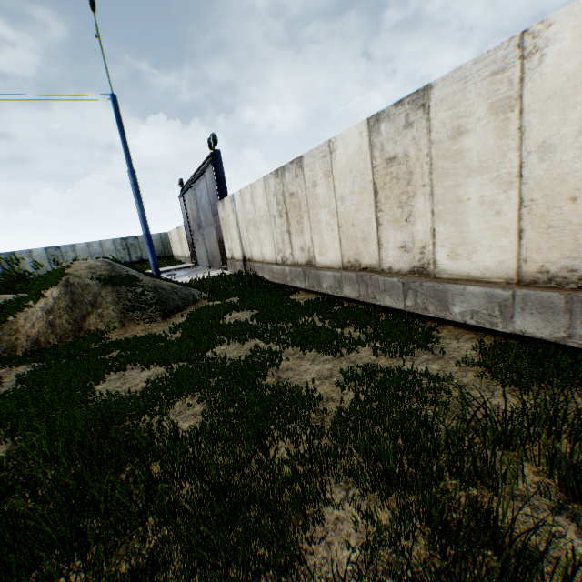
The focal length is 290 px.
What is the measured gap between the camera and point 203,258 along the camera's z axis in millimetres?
21672

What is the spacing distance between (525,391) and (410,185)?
3455 millimetres

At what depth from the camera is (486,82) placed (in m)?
3.70

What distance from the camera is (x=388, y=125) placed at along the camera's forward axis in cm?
508

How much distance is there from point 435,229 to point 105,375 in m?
6.04

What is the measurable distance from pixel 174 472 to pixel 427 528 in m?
2.12

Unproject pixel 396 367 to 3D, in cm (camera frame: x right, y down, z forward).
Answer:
(138, 100, 378)

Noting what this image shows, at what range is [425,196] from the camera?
4785 millimetres

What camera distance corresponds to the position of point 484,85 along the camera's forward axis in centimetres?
372

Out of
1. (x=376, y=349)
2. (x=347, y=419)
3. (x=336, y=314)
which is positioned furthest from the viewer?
(x=336, y=314)

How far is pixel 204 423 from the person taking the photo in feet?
10.6

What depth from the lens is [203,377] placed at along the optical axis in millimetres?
4418

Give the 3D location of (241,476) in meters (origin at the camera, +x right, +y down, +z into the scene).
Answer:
(-0.42, 1.57, 2.47)

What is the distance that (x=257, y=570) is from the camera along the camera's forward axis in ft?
5.87

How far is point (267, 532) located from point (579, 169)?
4.53 meters

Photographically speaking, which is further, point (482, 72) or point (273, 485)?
point (482, 72)

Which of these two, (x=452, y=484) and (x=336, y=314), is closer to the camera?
(x=452, y=484)

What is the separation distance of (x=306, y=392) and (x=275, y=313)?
3.49 metres

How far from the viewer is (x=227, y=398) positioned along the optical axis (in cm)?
359

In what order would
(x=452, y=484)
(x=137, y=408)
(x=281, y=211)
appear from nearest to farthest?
(x=452, y=484) → (x=137, y=408) → (x=281, y=211)

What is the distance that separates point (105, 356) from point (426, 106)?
23.5 feet

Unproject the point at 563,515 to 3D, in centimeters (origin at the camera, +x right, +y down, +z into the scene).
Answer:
(174, 143, 186)

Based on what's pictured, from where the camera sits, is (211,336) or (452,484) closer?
(452,484)
